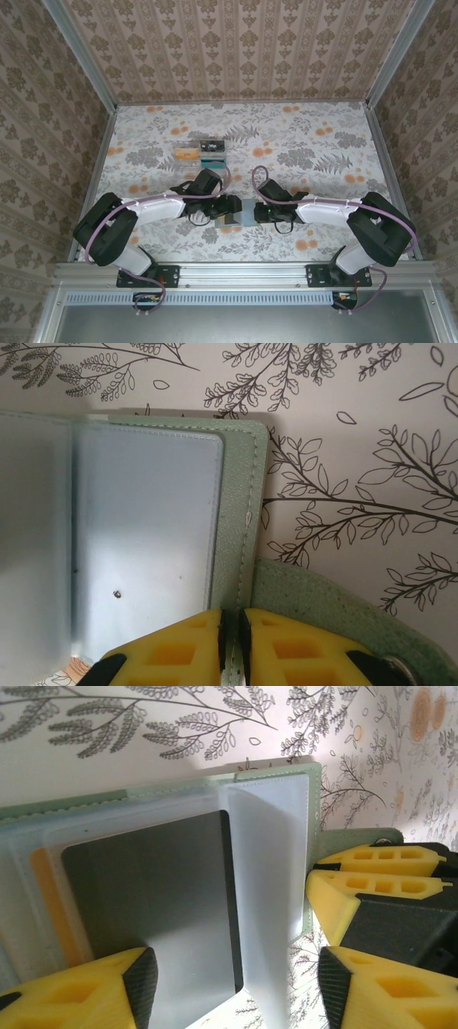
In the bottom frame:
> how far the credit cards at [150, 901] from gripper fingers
around 3.7 centimeters
